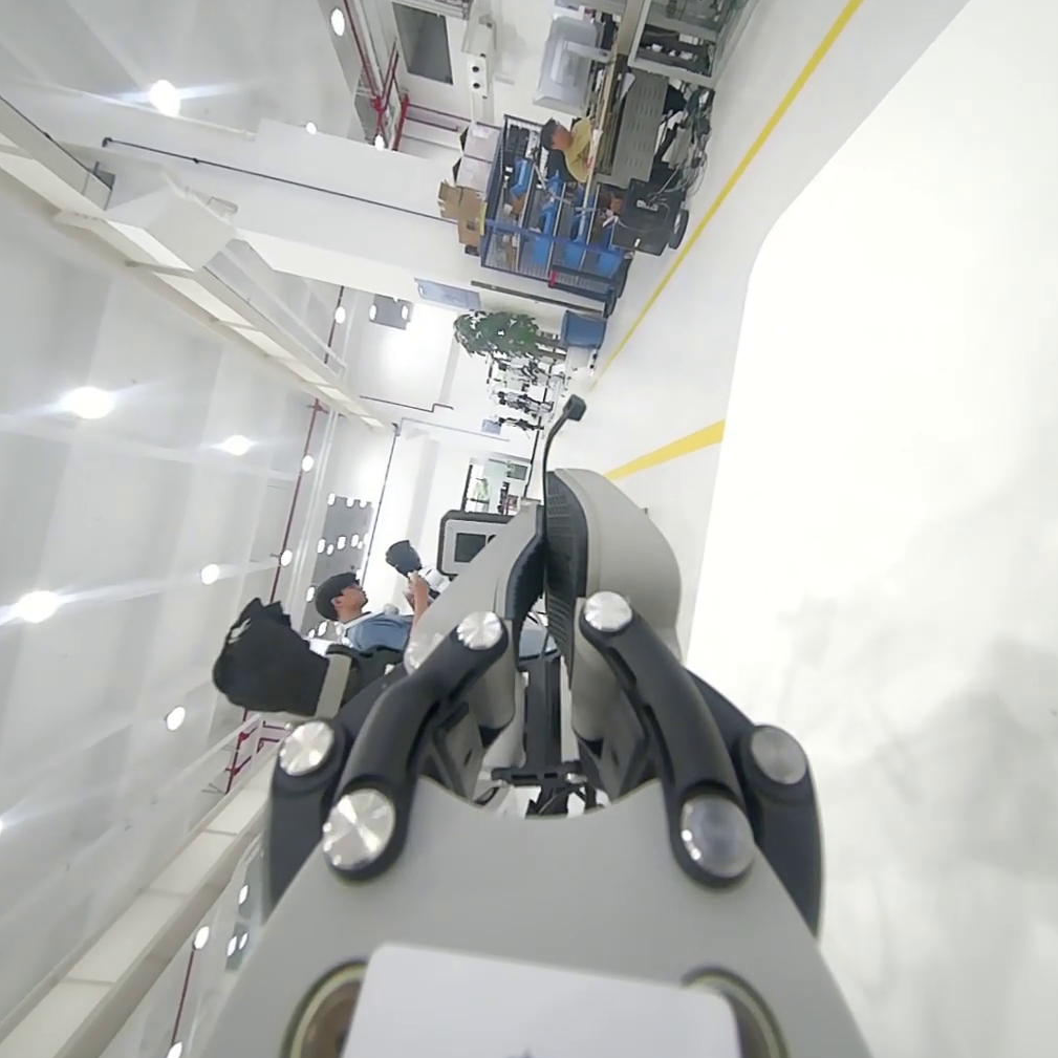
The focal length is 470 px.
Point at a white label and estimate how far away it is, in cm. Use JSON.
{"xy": [434, 1018], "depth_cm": 4.4}
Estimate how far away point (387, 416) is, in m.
6.964
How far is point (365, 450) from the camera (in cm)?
694.7
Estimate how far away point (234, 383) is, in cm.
528.1
